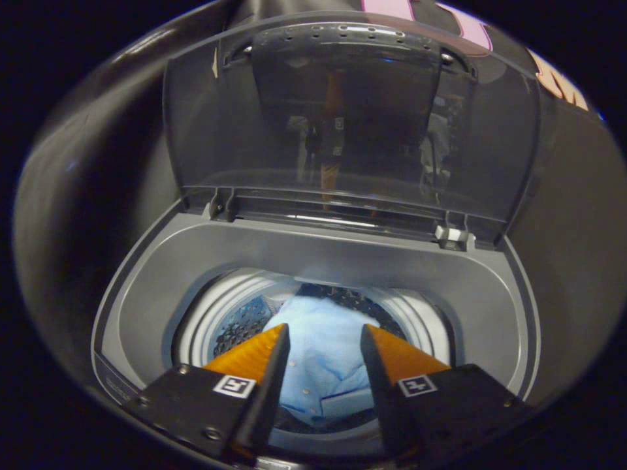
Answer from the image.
Guess how far the surface at column 481, row 343 is from the lens.
A. 7 cm B. 16 cm C. 11 cm D. 5 cm
C.
How far from the camera would you say the surface at column 364, row 239 is?
A. 4 cm B. 6 cm C. 17 cm D. 10 cm
C.
From the camera, how far is the surface at column 194, row 157?
A. 30 cm B. 17 cm
B.
Measure how far the surface at column 157, row 192 and the surface at column 481, row 343 are from each other.
A. 45 cm B. 65 cm C. 92 cm
A.
Let me know whether the surface at column 457, row 118 is farther from the camera than 4 cm.
A. Yes B. No
A.
Depth to the surface at column 157, row 192, please.
A. 27 cm B. 13 cm
A.
What's the distance from my viewpoint to the surface at column 269, row 188?
A. 9 cm B. 18 cm
B.
